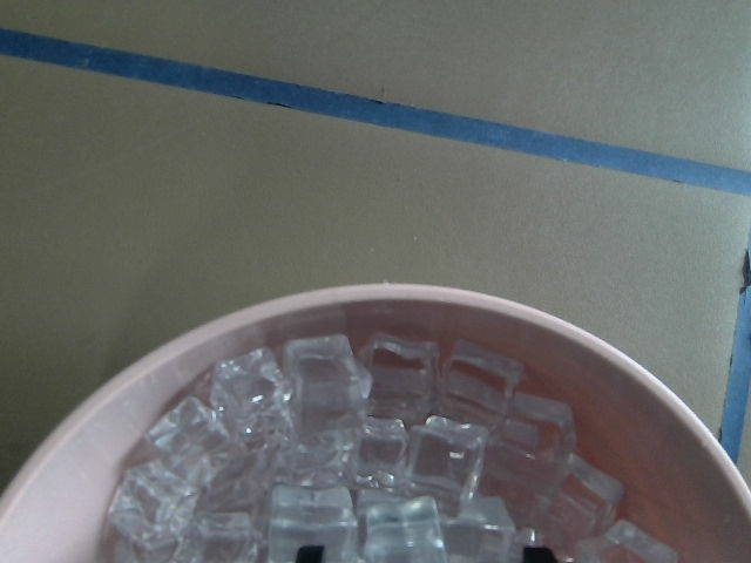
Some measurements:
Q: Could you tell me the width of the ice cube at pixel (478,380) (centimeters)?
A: 2.3 centimeters.
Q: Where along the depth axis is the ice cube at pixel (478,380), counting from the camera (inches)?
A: 6.9 inches.
